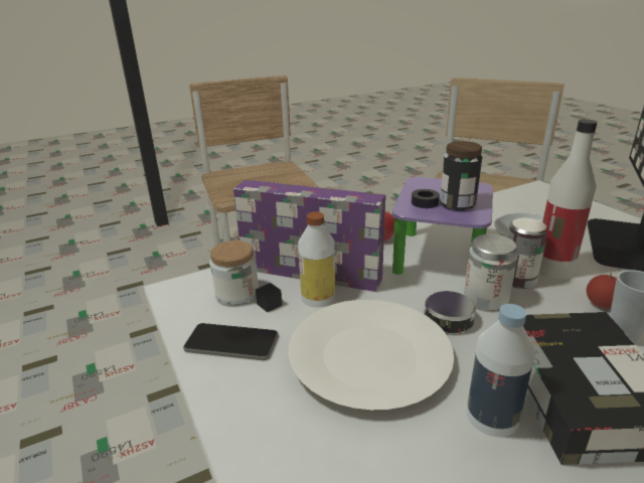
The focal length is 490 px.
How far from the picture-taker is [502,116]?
6.427 ft

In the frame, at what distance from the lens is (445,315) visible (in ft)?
2.639

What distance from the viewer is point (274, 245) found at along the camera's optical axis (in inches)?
37.78

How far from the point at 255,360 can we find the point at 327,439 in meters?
0.190

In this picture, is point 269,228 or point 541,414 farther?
point 269,228

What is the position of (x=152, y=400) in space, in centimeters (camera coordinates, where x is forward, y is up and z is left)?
(161.0, -52.7, 56.1)

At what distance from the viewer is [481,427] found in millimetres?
636

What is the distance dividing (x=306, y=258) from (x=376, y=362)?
216 mm

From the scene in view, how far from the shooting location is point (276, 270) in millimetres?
987

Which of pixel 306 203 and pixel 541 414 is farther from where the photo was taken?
pixel 306 203

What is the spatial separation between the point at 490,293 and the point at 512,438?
0.909 feet

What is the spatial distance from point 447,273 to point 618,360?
368 mm

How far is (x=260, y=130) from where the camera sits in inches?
86.31

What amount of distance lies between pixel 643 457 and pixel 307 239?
55.2 centimetres

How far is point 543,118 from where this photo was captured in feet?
6.231

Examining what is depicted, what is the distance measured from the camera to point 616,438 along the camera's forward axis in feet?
1.878

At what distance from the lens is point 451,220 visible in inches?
35.06

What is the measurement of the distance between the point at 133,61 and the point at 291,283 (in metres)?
1.903

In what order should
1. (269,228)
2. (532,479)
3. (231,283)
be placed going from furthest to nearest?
1. (269,228)
2. (231,283)
3. (532,479)

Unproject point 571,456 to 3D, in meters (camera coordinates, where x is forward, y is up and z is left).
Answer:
(0.585, -0.258, -0.300)

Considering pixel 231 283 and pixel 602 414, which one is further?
pixel 231 283

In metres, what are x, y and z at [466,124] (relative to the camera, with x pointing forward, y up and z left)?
(2.032, 0.489, -0.603)

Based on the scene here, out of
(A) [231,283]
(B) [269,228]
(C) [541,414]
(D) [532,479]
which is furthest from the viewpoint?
(B) [269,228]
